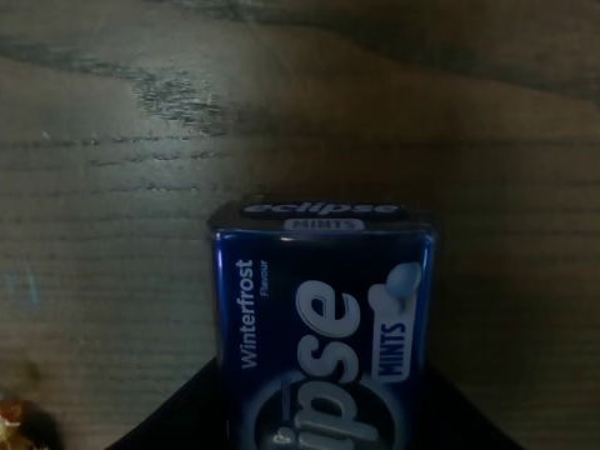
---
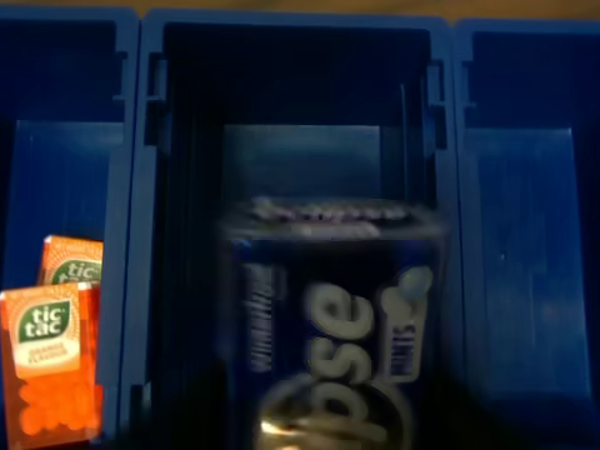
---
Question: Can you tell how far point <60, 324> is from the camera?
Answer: ~17.2 cm.

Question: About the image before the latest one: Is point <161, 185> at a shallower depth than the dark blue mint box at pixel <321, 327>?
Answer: No.

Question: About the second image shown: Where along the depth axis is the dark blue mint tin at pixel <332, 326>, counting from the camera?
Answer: ~8.2 cm.

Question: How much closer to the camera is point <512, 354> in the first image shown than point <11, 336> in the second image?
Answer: 7.5 cm.

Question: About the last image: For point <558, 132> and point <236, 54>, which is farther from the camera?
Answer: Point <558, 132>.

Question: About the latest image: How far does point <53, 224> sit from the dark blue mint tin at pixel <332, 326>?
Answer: ~17.2 cm.

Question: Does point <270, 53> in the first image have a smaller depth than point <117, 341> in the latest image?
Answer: Yes.

